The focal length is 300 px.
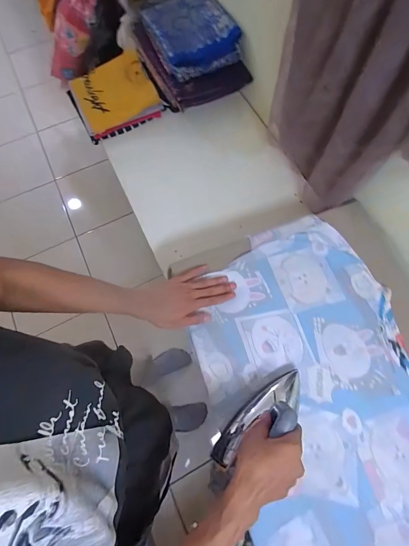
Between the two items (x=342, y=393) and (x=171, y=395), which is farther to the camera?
(x=171, y=395)

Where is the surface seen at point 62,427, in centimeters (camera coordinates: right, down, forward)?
(-15.2, 16.0, 34.4)

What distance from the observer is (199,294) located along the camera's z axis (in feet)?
2.045

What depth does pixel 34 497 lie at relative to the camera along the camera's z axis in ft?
0.862

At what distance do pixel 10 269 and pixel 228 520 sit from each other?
40.6 cm

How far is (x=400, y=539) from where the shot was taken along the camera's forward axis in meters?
0.537

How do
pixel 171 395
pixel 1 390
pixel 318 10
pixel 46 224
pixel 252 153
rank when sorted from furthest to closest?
pixel 46 224
pixel 171 395
pixel 252 153
pixel 318 10
pixel 1 390

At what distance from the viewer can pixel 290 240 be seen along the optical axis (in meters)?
0.665

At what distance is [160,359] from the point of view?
4.774 feet

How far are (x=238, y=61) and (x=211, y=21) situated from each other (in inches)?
5.69

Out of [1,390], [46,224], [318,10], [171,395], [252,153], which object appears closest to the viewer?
[1,390]

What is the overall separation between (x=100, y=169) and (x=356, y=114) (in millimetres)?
1498

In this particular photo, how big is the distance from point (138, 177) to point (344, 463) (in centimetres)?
88.7

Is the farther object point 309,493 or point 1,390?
point 309,493

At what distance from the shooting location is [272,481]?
1.391ft

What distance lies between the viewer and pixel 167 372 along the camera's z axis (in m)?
1.415

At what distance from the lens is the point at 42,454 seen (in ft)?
1.009

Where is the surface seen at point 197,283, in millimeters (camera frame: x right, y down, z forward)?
(-14, 13, 634)

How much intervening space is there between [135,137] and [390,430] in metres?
0.996

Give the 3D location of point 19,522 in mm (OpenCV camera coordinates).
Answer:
(-142, 186, 255)

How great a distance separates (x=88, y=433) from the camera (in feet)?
1.253

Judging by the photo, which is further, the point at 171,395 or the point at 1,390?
the point at 171,395

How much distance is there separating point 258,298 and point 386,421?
31.3 centimetres
